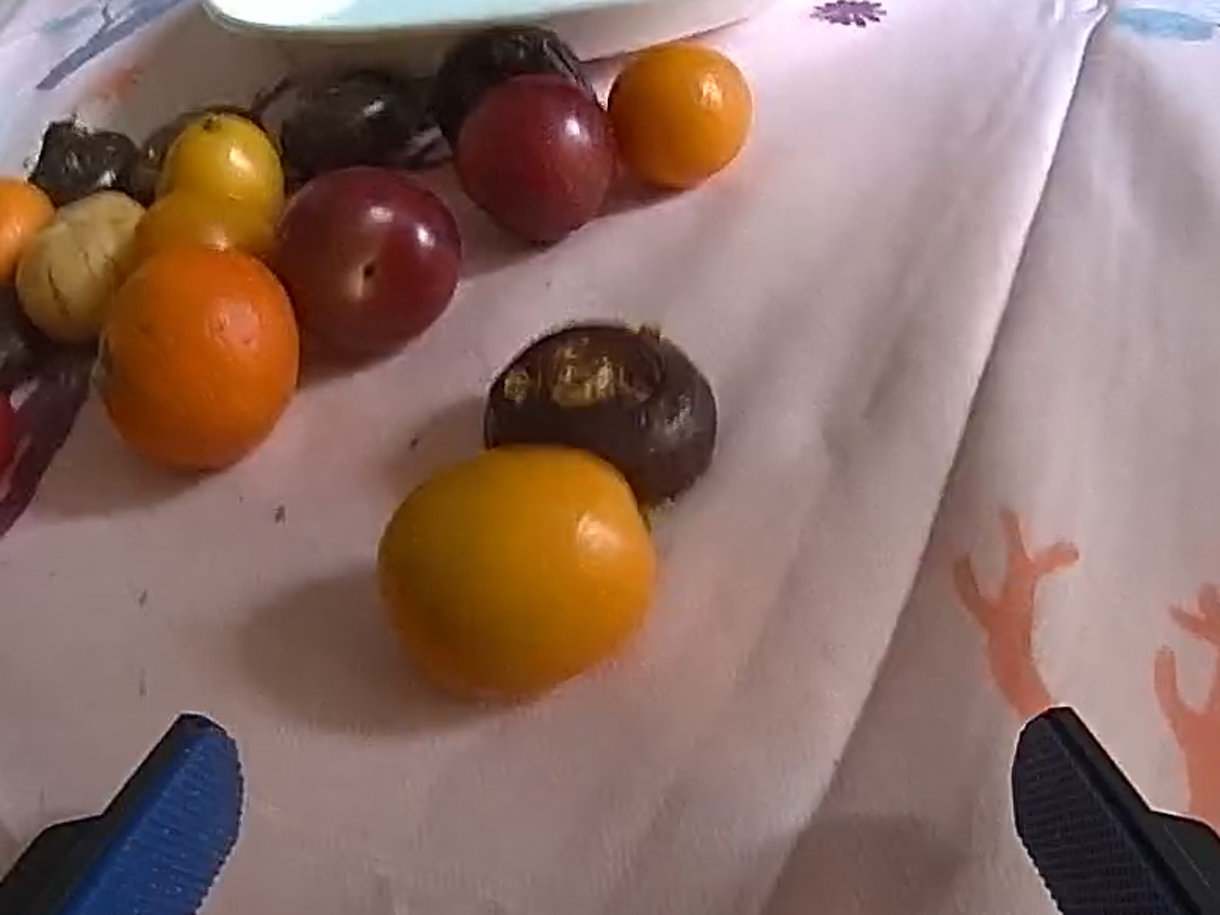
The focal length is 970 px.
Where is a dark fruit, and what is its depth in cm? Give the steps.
Pixel: (602, 386)
Opposite edges: (507, 365), (716, 445)
Size in the image = √((716 - 507)² + (445 - 365)²) = 224 px
Physical size ≈ 4.0 cm
Distance = focal length × physical size / size in the image = 970 × 4.0 / 224 = 17.3 cm
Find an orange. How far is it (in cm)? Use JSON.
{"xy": [516, 566], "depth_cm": 13.1}
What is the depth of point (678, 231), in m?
0.225
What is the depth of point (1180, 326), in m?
0.180
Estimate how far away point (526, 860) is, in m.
0.127
